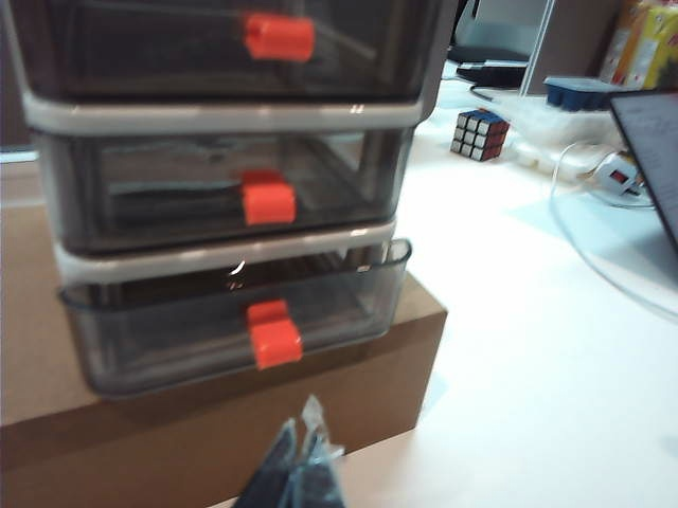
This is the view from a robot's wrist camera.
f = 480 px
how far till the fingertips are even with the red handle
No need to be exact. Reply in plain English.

The red handle: 80mm.

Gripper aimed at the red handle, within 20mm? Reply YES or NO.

NO.

